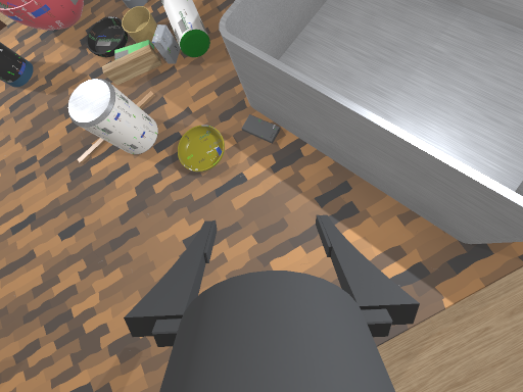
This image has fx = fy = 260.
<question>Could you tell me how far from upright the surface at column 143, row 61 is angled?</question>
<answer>about 1 deg</answer>
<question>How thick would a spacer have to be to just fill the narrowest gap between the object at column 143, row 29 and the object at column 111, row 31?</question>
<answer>about 10 mm</answer>
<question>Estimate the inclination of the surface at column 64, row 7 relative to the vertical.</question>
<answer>about 22 deg</answer>
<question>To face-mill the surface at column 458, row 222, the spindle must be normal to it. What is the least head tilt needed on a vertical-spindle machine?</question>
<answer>about 90 deg</answer>
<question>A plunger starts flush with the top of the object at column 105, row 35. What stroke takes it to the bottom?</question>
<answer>about 13 mm</answer>
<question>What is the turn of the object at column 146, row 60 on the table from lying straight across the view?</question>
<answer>about 19 deg</answer>
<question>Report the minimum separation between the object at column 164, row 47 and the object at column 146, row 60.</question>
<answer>about 12 mm</answer>
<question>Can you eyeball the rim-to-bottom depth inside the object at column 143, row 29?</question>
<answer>about 30 mm</answer>
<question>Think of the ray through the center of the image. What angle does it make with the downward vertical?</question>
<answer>about 16 deg</answer>
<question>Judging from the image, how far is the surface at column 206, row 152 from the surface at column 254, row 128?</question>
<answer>about 88 mm</answer>
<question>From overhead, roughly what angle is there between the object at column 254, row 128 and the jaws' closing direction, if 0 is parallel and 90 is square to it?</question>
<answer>about 32 deg</answer>
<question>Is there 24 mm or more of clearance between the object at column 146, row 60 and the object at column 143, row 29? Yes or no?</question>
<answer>yes</answer>
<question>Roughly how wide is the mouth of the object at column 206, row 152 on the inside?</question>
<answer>about 75 mm</answer>
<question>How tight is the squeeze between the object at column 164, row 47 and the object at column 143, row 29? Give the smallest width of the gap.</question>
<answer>about 40 mm</answer>
